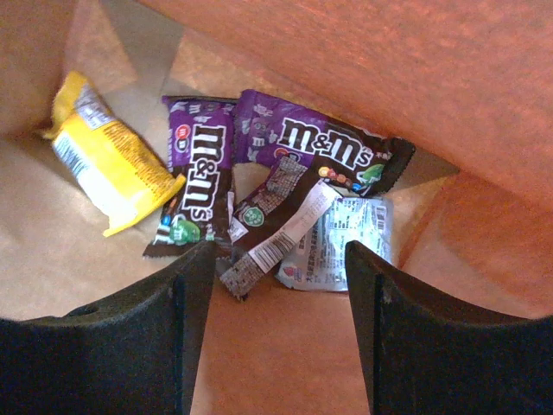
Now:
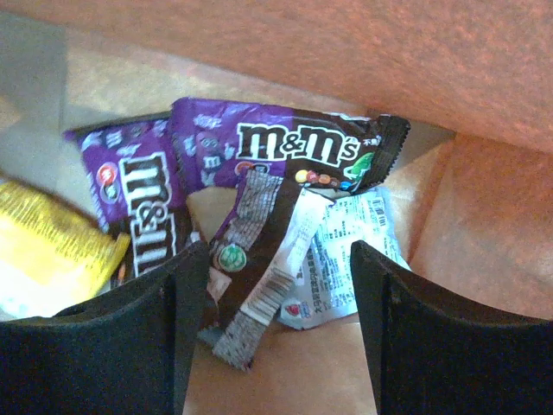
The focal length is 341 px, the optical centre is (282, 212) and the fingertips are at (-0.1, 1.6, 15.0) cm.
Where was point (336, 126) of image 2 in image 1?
[357, 137]
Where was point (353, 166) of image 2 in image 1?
[365, 172]
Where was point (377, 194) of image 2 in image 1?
[381, 203]
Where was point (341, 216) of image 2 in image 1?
[347, 212]
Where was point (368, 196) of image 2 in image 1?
[374, 202]
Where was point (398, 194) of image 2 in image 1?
[401, 209]
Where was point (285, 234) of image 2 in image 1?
[297, 210]
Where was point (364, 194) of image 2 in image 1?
[370, 200]
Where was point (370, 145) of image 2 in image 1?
[381, 158]
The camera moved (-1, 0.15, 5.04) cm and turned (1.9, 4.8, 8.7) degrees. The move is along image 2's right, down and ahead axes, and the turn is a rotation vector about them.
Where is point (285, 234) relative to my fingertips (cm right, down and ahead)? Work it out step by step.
Same point in image 1: (297, 210)
Lens distortion: small
Without the rotation = (297, 210) rotated by (-1.9, -4.8, -8.7) degrees = (269, 221)
Shift in x = 269 - 285 = -16 px
Pixels from centre = 269 - 282 = -13 px
Depth = (focal length * move right - pixels from centre * move ahead) / shift = (341 * (-1) - (-13) * 5.04) / (-16) = (-341 - (-65.52)) / (-16) = -275.48 / (-16) = 17.2 cm
Right of the camera = (x - centre x) * depth / focal length = (285 - 282) * 17.2 / 341 = 0.2 cm
Down from the camera = (y - centre y) * depth / focal length = (234 - 212) * 17.2 / 341 = 1.1 cm
Offset = (right, down, depth) - fingertips = (0.2, 1.1, 17.2) - (-0.1, 1.6, 15.0) = (0.3, -0.5, 2.2) cm
Between the fingers? no
